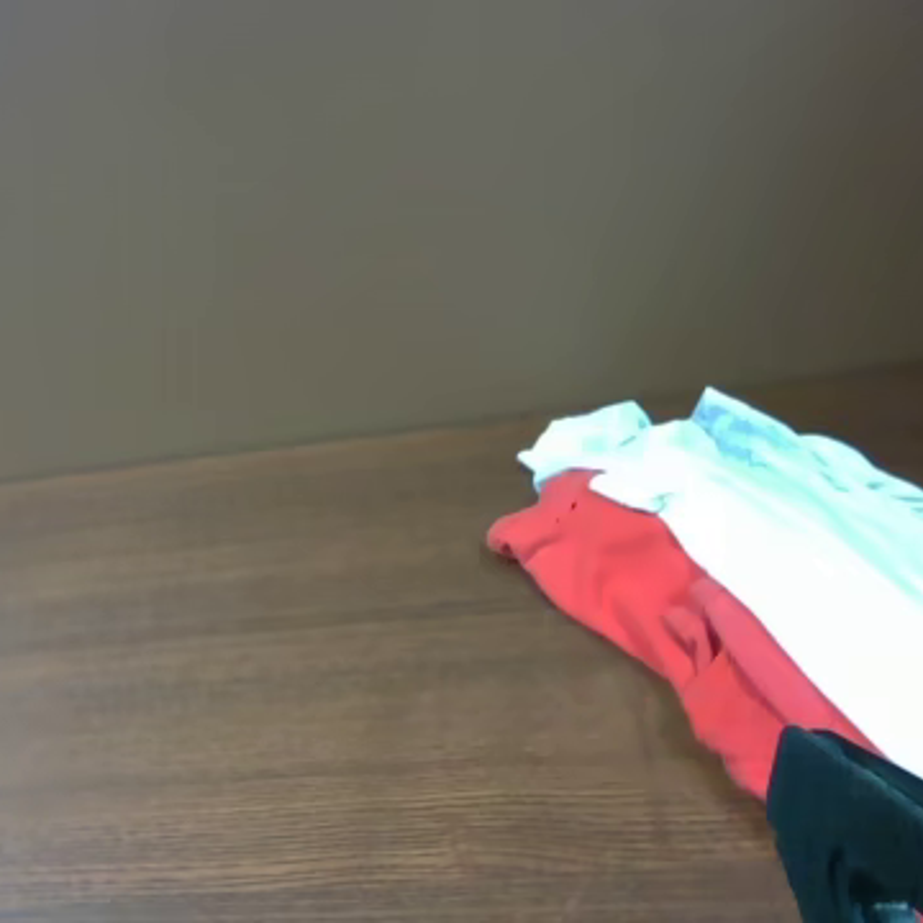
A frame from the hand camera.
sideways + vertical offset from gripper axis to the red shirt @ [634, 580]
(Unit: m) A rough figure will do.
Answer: right: 0.12 metres, down: 0.15 metres
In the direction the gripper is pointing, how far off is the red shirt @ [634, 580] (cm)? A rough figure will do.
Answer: 27 centimetres
